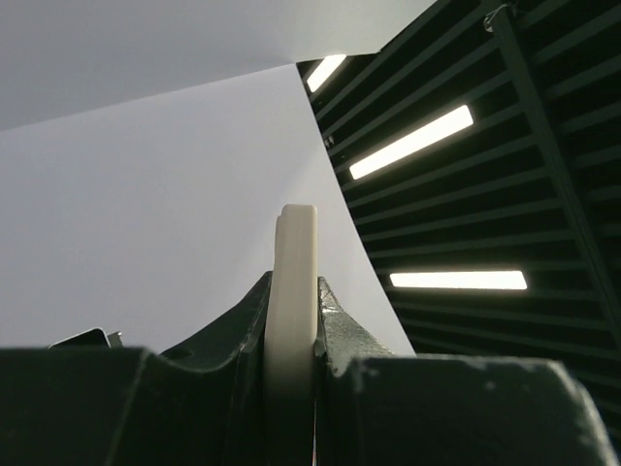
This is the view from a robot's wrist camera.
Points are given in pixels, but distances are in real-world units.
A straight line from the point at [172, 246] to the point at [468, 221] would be 187 centimetres long.
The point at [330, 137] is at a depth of 327 centimetres.
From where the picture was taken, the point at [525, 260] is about 207 centimetres away.
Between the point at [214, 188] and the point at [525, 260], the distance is 185 centimetres.
